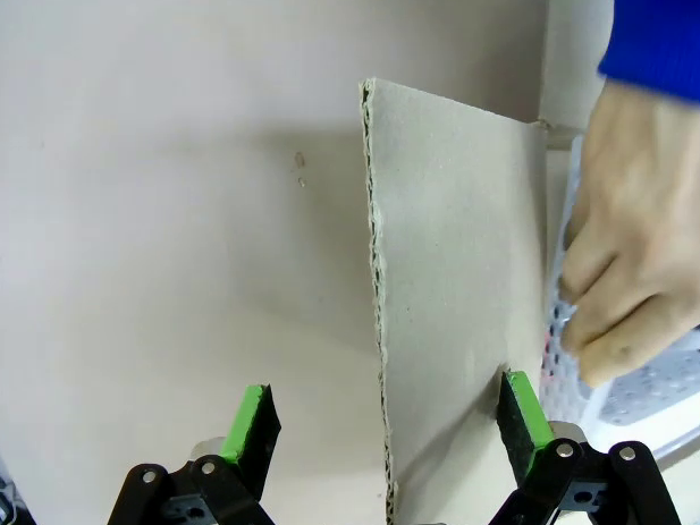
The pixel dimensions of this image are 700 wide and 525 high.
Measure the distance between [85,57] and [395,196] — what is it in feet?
0.87

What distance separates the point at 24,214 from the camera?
9.22 inches

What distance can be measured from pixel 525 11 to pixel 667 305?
9.51 inches

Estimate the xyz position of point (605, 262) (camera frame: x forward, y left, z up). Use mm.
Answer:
(145, -103, 0)

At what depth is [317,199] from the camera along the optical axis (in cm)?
25.9

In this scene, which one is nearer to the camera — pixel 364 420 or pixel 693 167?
pixel 693 167

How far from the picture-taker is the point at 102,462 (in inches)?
10.85

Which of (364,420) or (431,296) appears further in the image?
(364,420)

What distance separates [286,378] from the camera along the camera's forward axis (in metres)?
0.28

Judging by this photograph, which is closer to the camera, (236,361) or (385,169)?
(385,169)

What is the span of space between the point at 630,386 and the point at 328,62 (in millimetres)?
280

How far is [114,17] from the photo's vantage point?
218 millimetres

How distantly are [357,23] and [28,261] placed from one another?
28.9cm

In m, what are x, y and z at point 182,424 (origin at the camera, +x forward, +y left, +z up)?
(0.277, 0.127, -0.122)

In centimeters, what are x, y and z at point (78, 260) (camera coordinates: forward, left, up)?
(24.7, 19.1, 0.2)

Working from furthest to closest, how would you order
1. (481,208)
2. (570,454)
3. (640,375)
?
1. (640,375)
2. (481,208)
3. (570,454)

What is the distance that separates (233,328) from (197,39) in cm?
19.5

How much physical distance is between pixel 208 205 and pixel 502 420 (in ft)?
0.68

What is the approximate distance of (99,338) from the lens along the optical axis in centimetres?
25.8

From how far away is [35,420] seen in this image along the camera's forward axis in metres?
0.26

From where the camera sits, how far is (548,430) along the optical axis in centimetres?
10.3

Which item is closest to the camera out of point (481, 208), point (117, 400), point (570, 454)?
point (570, 454)

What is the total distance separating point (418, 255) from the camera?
0.10 meters
